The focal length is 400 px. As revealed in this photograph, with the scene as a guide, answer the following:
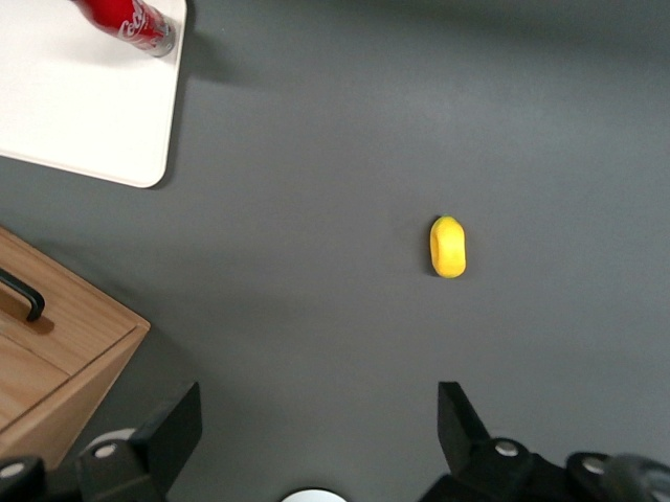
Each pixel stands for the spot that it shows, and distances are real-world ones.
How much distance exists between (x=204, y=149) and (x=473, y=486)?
54.4 centimetres

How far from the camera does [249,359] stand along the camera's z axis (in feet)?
2.03

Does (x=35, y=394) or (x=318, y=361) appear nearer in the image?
(x=35, y=394)

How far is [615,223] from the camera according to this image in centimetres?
57.0

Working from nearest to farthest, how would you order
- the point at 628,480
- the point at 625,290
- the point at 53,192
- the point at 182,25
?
the point at 628,480, the point at 182,25, the point at 53,192, the point at 625,290

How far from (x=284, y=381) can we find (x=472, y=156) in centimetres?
43.4

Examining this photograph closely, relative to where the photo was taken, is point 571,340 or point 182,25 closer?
point 182,25

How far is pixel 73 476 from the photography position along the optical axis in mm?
94

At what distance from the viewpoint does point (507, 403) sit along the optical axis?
0.64m

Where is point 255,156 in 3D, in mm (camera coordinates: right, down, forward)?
(-114, -129, 547)

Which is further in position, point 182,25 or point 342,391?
point 342,391

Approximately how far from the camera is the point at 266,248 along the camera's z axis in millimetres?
578

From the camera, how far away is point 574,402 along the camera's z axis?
63.9 centimetres

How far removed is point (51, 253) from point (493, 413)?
0.71m

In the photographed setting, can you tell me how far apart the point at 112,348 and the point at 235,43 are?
0.42 m

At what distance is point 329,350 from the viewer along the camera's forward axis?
0.62 m

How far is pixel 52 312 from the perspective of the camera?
19.53 inches

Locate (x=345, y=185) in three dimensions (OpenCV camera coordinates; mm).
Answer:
(9, -91, 557)

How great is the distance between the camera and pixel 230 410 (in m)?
0.64

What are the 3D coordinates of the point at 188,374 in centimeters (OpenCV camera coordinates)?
(-23.5, 19.3, 62.6)

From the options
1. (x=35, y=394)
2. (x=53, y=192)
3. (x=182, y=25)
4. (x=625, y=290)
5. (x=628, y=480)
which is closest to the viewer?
(x=628, y=480)

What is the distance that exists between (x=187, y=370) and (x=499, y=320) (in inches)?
19.05

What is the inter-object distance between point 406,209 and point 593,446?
1.666 feet
